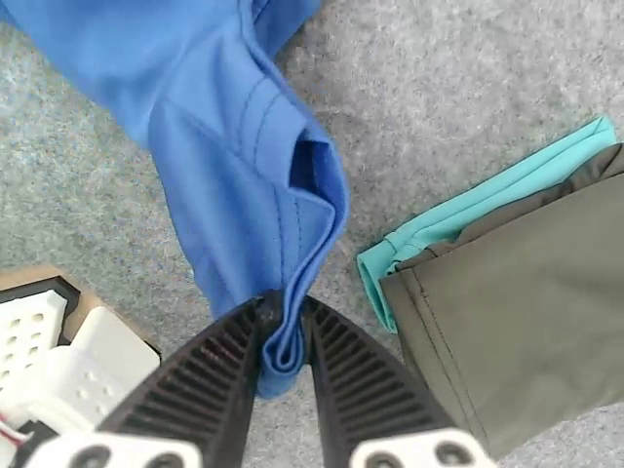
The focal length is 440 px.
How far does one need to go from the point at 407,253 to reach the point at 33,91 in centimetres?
19.2

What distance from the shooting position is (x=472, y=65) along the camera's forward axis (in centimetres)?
24.1

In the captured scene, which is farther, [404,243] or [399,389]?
[404,243]

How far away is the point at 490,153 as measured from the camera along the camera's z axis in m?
0.258

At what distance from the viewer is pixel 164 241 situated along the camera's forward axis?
226 mm

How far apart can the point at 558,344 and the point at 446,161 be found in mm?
125

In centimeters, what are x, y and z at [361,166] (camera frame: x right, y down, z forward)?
(2.2, -3.7, 24.1)

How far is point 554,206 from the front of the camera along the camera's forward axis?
23.9 cm

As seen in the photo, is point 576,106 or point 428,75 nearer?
point 428,75

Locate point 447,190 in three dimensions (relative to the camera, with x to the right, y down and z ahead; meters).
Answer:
(0.073, -0.026, 0.257)

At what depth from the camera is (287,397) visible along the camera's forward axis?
269 millimetres

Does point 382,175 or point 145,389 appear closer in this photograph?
point 145,389

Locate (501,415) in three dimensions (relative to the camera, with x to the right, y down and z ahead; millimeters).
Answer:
(104, 105, 256)

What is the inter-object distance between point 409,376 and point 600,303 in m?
0.218

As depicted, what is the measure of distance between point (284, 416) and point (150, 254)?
0.424ft

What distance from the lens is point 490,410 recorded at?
0.251 m

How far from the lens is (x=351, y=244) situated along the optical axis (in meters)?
0.252

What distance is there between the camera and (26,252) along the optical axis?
0.212 m

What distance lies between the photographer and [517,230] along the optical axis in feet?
0.761

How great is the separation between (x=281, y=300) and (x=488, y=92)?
190mm

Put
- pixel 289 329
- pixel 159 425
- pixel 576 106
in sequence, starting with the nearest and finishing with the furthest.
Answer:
pixel 159 425, pixel 289 329, pixel 576 106

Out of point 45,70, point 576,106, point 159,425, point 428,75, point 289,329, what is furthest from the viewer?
point 576,106

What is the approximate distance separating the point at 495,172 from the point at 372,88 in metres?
0.091
